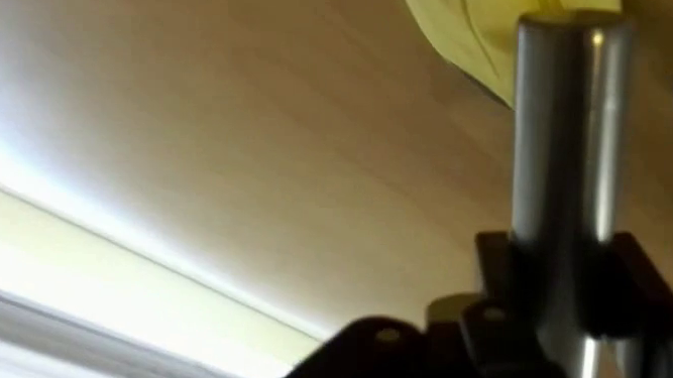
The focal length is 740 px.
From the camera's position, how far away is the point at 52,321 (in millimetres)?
744

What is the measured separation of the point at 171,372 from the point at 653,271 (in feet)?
2.431

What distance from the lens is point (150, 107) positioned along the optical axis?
46.0 cm

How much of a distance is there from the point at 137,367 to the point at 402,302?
295 mm

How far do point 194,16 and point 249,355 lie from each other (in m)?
0.458

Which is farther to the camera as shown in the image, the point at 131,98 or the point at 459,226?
the point at 459,226

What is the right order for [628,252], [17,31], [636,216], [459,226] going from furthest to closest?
[459,226] → [636,216] → [17,31] → [628,252]

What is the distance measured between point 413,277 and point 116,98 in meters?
0.295

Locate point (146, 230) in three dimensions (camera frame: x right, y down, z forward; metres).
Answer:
(-0.149, 0.033, 0.611)

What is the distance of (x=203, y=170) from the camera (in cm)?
52.1

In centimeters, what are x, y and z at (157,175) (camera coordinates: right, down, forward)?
(-12.2, -0.9, 53.4)

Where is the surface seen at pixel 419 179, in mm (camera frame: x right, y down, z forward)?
(57, -6, 501)

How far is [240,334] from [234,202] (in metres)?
0.235

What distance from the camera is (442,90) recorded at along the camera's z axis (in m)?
0.415

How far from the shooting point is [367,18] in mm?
372

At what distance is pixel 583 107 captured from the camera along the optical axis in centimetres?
13.4

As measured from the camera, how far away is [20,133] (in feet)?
1.664

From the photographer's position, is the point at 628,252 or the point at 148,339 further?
the point at 148,339

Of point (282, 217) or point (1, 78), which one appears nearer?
point (1, 78)

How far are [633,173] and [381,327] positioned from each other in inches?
15.59

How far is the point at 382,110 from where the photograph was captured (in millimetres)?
438

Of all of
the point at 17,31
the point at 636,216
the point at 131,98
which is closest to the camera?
the point at 17,31

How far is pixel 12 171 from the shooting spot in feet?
1.819
